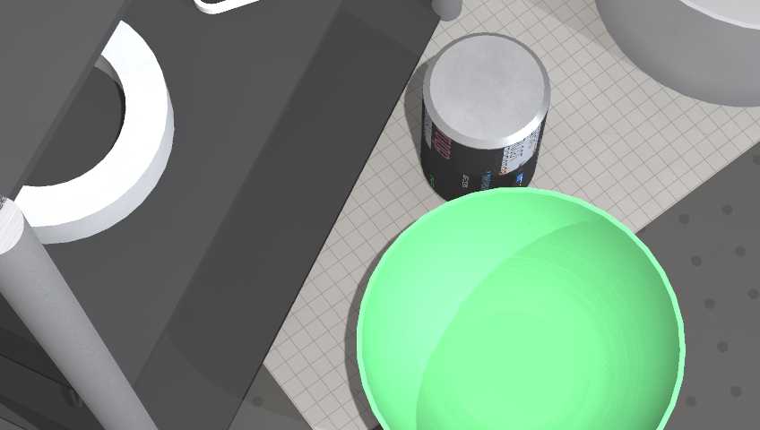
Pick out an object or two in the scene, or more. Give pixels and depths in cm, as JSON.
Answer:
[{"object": "bowl", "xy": [520, 321], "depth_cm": 100.8}]

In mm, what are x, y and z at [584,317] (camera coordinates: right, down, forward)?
(125, 63, 1002)

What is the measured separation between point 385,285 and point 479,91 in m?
0.13

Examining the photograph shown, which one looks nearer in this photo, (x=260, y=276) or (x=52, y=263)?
(x=52, y=263)

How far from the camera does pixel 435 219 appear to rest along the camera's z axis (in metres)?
0.96

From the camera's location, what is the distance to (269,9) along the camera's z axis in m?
0.81

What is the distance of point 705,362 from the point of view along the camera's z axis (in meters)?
1.00

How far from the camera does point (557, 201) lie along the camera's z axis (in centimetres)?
96.7

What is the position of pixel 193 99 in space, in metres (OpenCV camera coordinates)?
(-0.090, -0.055, 0.789)

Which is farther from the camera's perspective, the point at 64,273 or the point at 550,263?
the point at 550,263

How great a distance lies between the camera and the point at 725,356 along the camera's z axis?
39.55 inches

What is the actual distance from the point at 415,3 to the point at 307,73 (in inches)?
3.41

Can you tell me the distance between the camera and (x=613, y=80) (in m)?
1.07

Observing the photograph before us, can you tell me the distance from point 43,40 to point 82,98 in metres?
0.27

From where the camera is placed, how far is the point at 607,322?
0.99 meters

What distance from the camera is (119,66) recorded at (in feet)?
2.52

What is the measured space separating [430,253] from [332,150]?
0.11 m
